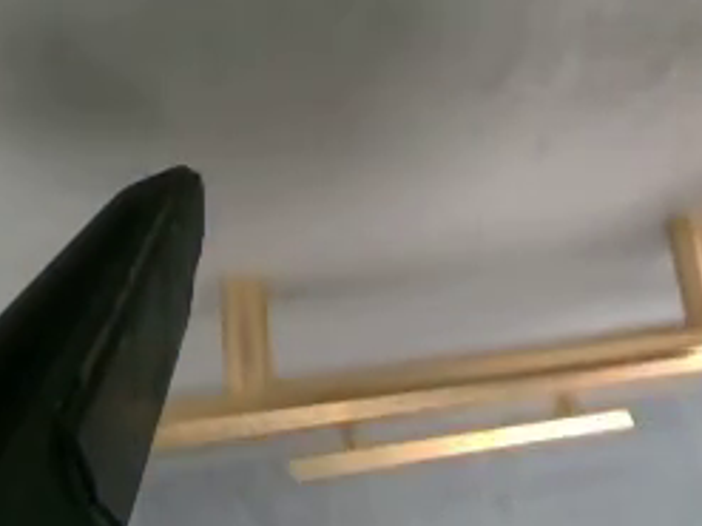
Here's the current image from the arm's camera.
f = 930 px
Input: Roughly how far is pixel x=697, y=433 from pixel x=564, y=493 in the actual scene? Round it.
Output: 10 cm
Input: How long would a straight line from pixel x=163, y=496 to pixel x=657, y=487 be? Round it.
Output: 34 cm
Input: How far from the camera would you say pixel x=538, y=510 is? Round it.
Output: 64 cm
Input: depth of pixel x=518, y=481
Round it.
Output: 65 cm
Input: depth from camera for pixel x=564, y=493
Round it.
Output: 64 cm
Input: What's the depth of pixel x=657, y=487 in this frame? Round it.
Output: 63 cm
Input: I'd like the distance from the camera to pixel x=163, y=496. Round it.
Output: 68 cm
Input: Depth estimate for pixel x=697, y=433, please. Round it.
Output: 64 cm
